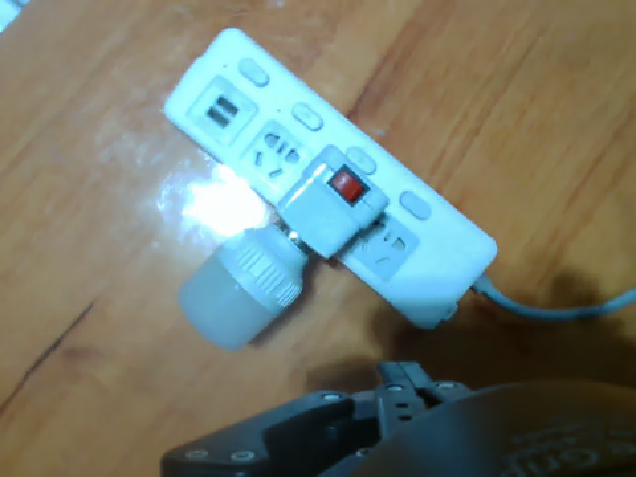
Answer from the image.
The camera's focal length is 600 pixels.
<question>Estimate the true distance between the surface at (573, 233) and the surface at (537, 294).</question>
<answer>4.6 cm.</answer>
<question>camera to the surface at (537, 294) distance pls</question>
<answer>39.8 cm.</answer>
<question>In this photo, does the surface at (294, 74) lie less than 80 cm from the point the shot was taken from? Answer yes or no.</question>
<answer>Yes.</answer>
